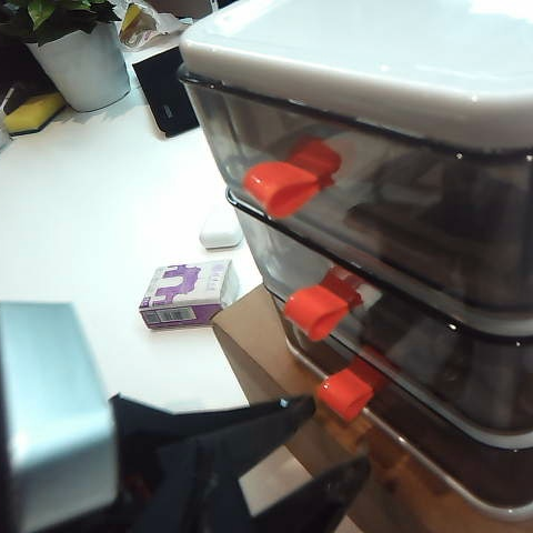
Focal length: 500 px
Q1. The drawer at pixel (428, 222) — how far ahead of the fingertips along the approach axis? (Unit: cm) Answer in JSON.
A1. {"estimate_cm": 4.5}

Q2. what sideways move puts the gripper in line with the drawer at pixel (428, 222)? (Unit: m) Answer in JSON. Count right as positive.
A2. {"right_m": 0.048}

